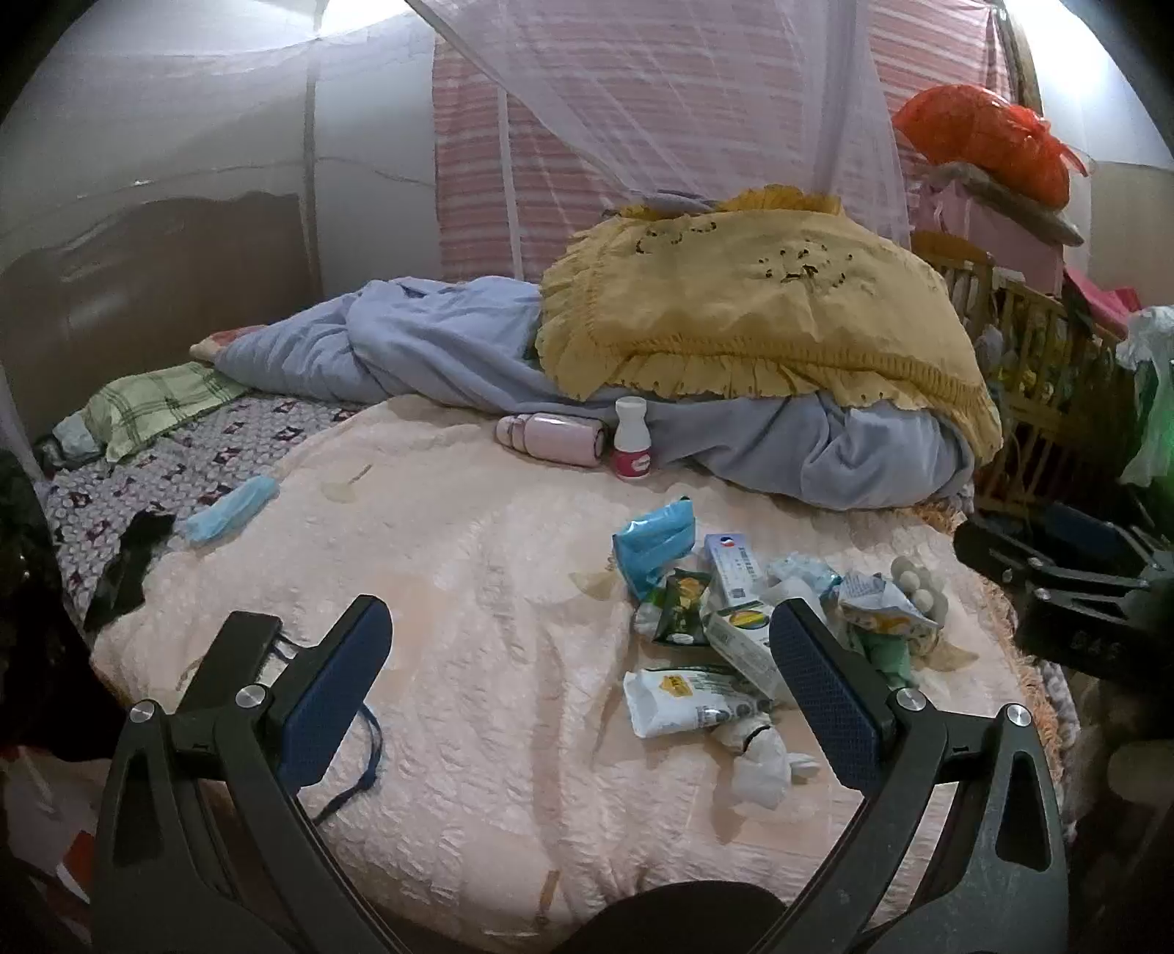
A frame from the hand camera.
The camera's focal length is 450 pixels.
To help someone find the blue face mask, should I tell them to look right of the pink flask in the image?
No.

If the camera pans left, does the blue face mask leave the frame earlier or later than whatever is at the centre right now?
Later.

